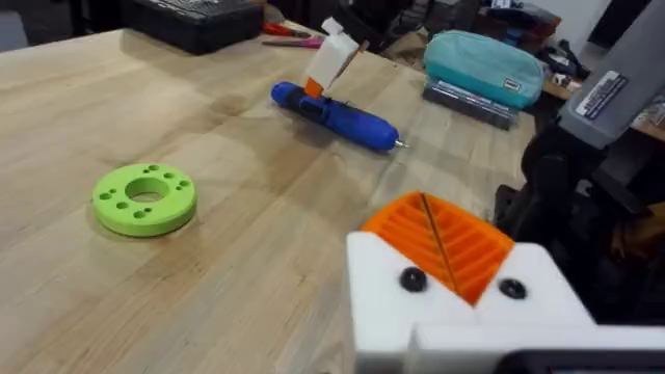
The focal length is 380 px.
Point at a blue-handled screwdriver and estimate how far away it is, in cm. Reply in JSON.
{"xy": [351, 123], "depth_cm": 54.4}
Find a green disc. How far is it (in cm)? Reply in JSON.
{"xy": [143, 197], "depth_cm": 37.5}
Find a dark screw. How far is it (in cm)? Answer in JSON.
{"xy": [411, 278], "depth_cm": 10.9}
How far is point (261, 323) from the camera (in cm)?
30.4
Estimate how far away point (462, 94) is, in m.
0.757
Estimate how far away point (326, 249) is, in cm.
38.3
